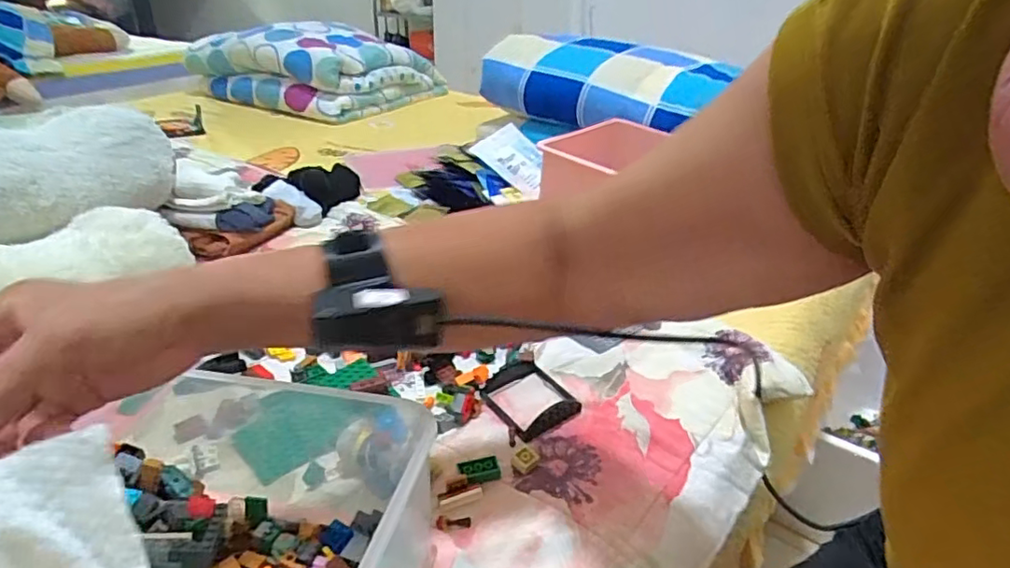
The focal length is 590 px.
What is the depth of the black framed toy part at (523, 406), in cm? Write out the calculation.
Edges: (506, 365), (551, 430)
True size ≈ 7.1 cm
Apparent size = √((551 − 506)² + (430 − 365)²) = 79 px
Distance = focal length × true size ÷ apparent size = 590 × 7.1 ÷ 79 = 53.0 cm
